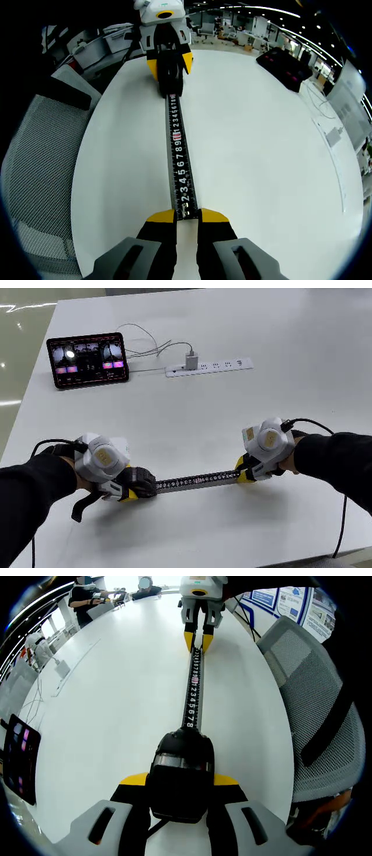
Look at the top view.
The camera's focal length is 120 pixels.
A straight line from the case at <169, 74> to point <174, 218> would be 21.7 cm long.
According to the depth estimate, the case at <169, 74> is 20.1 cm from the camera.
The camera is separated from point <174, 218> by 8.3 cm.
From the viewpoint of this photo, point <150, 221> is 7.3 cm away.
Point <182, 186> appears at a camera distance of 12.7 cm.
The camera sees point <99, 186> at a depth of 13.6 cm.
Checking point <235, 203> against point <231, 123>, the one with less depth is point <235, 203>.
